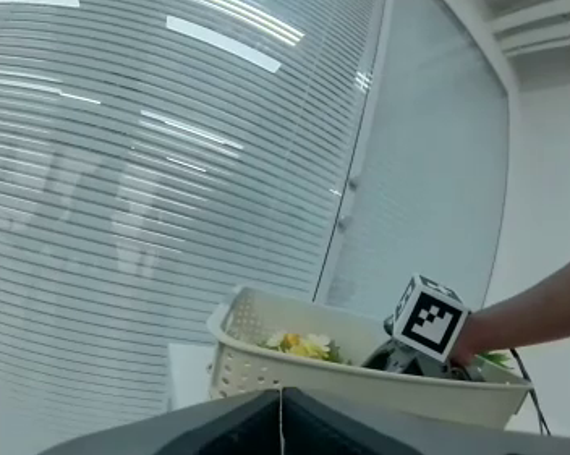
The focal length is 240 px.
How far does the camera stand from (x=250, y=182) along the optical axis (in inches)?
19.51

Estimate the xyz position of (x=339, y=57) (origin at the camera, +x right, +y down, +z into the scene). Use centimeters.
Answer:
(14.1, -45.6, 60.1)

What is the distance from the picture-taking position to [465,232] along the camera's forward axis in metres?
0.883

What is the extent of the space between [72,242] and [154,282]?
0.549ft

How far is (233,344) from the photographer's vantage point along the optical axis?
0.136 metres

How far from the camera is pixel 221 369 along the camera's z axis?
13.4cm

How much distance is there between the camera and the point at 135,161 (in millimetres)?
402

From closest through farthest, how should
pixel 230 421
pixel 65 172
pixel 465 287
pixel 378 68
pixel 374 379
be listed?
1. pixel 230 421
2. pixel 374 379
3. pixel 65 172
4. pixel 378 68
5. pixel 465 287

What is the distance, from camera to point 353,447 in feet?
0.170

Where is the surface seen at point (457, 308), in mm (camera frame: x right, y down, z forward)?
(180, 77, 212)

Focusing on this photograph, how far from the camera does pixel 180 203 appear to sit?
1.434ft

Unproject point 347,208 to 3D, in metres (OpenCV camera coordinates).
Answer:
(0.147, -0.048, 0.576)

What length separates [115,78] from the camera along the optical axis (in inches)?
15.06

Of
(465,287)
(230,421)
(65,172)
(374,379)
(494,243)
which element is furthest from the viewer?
(494,243)

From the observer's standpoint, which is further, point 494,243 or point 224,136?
point 494,243

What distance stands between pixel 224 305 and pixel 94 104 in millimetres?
447

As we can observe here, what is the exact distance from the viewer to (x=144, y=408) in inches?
14.91

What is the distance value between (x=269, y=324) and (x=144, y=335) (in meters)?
0.253

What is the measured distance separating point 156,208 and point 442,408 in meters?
0.492

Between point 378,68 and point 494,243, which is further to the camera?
point 494,243

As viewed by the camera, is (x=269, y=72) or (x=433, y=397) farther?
(x=269, y=72)

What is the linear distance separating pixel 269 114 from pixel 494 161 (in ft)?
4.025

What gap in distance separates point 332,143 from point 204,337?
52.5cm
